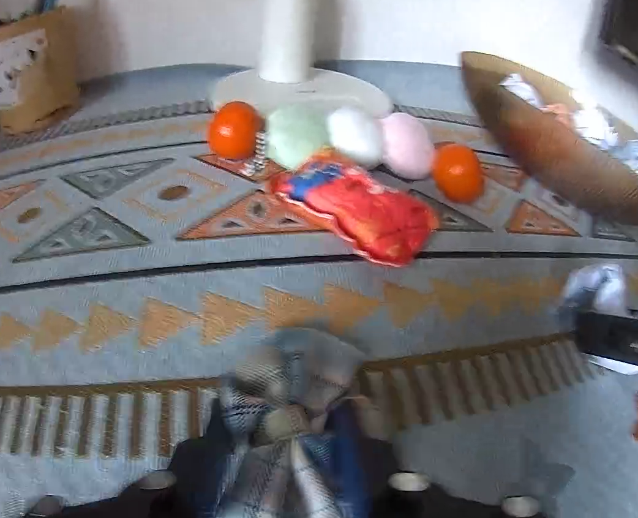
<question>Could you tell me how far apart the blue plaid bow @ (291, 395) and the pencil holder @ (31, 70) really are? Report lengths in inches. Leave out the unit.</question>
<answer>13.5</answer>
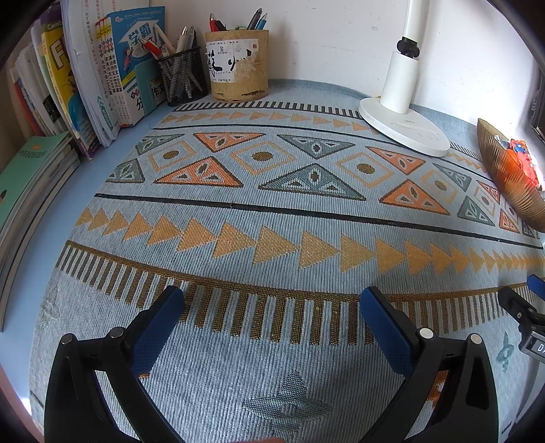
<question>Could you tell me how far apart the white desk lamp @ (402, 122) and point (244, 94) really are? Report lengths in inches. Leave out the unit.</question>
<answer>9.1</answer>
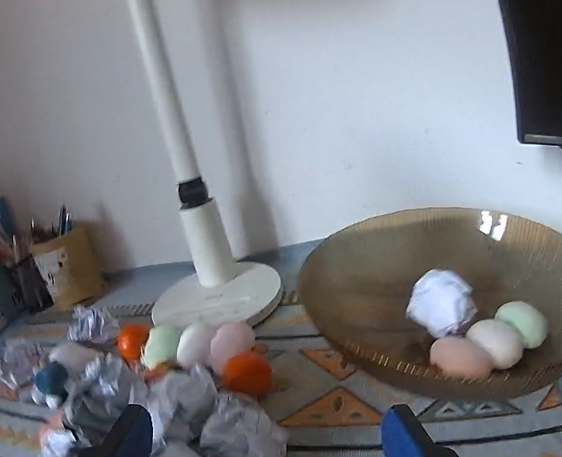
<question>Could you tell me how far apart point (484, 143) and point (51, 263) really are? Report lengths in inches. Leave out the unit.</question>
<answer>23.5</answer>
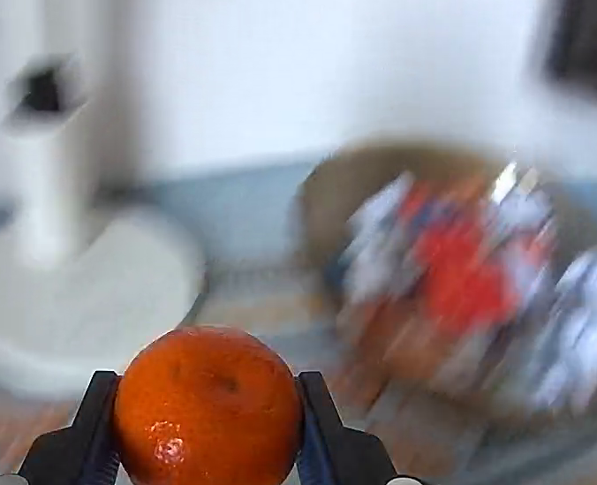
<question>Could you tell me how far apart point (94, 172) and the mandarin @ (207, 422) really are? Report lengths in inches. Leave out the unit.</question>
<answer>13.2</answer>
